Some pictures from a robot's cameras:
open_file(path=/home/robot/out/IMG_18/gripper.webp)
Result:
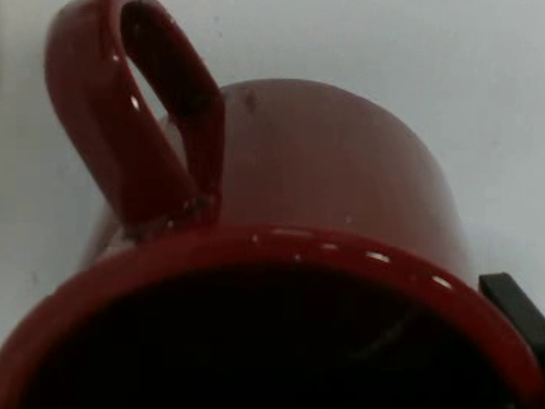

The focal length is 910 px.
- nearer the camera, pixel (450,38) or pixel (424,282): pixel (424,282)
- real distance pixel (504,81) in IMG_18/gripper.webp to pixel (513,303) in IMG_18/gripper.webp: 129 millimeters
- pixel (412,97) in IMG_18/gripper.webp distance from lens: 286 millimeters
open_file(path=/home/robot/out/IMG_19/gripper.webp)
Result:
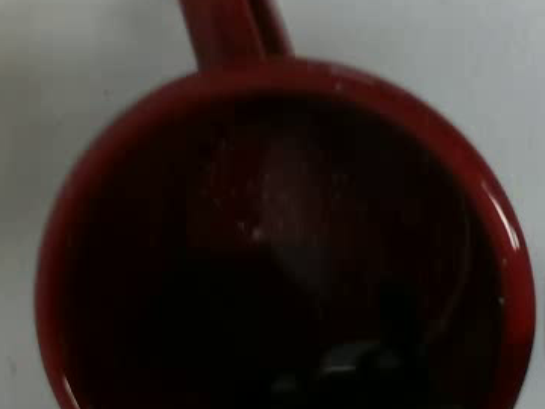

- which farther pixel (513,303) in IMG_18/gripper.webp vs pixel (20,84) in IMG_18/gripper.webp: pixel (20,84) in IMG_18/gripper.webp
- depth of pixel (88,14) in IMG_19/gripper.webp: 268 millimeters
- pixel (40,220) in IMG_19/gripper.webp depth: 280 millimeters
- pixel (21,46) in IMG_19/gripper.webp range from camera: 272 millimeters
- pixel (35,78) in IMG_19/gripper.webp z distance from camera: 273 millimeters
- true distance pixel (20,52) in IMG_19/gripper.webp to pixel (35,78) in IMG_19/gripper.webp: 8 millimeters
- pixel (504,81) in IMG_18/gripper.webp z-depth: 282 millimeters
